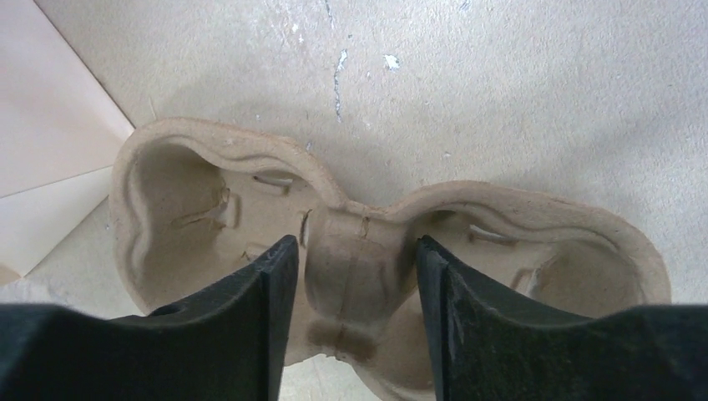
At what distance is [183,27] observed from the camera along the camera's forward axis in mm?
167

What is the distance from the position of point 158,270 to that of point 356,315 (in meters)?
0.098

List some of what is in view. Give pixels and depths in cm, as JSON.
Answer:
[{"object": "carrier", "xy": [192, 200], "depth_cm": 16.9}]

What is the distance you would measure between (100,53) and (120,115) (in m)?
0.031

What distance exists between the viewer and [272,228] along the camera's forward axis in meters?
0.186

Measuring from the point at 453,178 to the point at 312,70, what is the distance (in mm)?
79

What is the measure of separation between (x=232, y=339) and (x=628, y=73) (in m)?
0.162

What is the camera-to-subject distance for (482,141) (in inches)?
6.09

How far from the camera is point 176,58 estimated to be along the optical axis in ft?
0.566

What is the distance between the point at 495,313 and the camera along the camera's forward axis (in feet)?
0.233

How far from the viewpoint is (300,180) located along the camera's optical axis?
17.5cm

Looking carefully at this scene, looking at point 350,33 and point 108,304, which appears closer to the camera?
point 350,33

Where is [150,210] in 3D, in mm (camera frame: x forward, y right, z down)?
(151, -88, 1)

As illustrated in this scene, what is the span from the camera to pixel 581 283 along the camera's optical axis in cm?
14.2

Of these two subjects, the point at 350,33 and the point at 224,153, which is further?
the point at 350,33

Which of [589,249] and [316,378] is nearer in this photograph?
[589,249]

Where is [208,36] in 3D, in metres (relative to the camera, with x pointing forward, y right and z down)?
(0.166, -0.070, -0.079)

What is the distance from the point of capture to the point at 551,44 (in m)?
0.139
